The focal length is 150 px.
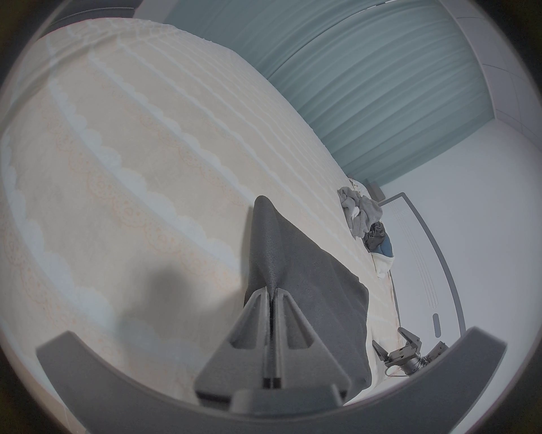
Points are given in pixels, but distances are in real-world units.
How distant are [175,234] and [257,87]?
2.112 ft

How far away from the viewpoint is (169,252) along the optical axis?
0.273 feet

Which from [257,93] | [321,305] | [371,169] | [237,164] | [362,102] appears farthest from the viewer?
[371,169]

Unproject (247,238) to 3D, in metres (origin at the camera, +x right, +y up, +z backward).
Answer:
(-0.021, -0.020, -0.138)

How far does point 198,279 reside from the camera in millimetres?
90

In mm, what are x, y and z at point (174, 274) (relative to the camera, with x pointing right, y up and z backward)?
(-61, -37, -80)

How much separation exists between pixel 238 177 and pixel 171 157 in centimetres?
7.5

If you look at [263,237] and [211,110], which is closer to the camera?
[263,237]

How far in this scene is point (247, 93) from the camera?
0.332 m

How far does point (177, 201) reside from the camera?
101mm

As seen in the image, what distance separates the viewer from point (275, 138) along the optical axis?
303mm

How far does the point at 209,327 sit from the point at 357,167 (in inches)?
70.78

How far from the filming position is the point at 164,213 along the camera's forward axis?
91 millimetres

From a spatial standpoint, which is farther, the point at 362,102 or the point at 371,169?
the point at 371,169

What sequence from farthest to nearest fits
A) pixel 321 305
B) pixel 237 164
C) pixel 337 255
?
1. pixel 337 255
2. pixel 237 164
3. pixel 321 305

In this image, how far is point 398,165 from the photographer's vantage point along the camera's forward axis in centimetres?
125.4

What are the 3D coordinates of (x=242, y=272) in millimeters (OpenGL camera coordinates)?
(-23, -47, -119)

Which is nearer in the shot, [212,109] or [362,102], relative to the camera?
[212,109]

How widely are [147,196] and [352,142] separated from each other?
1664 mm

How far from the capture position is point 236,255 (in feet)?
0.396

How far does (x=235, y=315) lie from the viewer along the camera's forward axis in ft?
0.318

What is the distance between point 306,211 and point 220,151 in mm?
170

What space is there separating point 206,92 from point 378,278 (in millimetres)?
887
